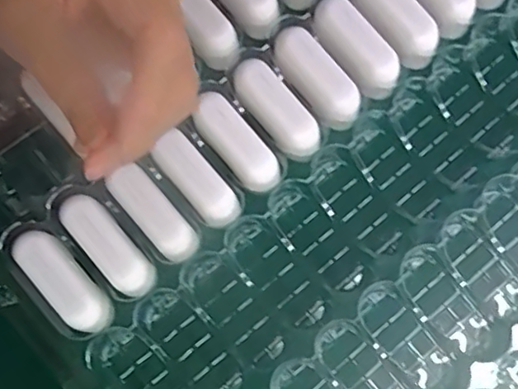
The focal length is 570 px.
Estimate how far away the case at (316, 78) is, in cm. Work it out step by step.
Opposite edges: (280, 31), (353, 122)
True span ≈ 6.7 cm
Apparent span = sqrt((353 - 280)^2 + (122 - 31)^2) = 117 px
Distance from the camera = focal length * true span / apparent span = 570 * 6.7 / 117 = 32.6 cm
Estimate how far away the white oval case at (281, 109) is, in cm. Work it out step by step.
Opposite edges: (238, 64), (314, 153)
True span ≈ 6.8 cm
Apparent span = sqrt((314 - 238)^2 + (153 - 64)^2) = 117 px
Distance from the camera = focal length * true span / apparent span = 570 * 6.8 / 117 = 33.1 cm
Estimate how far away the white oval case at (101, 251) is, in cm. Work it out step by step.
Opposite edges: (67, 198), (147, 293)
True span ≈ 6.9 cm
Apparent span = sqrt((147 - 67)^2 + (293 - 198)^2) = 124 px
Distance from the camera = focal length * true span / apparent span = 570 * 6.9 / 124 = 31.7 cm
